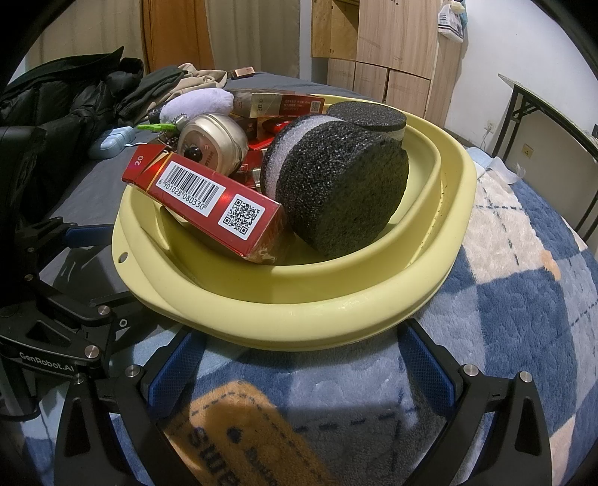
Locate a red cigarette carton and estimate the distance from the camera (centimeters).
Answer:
[209, 202], 7.7 centimeters

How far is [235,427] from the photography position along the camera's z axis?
83mm

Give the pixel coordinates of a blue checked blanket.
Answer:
[504,336]

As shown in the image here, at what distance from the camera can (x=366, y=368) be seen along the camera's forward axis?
0.321 ft

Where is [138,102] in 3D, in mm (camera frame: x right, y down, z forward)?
(-329, -314, 289)

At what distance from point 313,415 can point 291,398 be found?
0.043ft

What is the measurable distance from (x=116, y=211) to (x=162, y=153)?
0.15 meters

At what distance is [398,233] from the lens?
0.10 metres

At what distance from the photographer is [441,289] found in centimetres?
11.7

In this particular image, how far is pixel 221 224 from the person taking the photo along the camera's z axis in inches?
3.00

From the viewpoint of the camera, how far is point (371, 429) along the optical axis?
0.260 feet

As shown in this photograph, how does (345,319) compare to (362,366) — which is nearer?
(345,319)

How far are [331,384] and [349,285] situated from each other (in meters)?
0.05

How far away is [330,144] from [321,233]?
0.124 ft

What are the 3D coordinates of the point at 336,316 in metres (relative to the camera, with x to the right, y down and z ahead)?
(0.011, 0.018, 0.070)

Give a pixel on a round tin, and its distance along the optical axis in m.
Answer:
[212,138], 0.110 m

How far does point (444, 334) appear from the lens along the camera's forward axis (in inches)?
4.02

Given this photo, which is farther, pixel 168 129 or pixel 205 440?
pixel 168 129

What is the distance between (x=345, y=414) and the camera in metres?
0.09

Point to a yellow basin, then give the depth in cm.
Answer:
[336, 310], 7.1 cm

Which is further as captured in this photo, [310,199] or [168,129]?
[168,129]
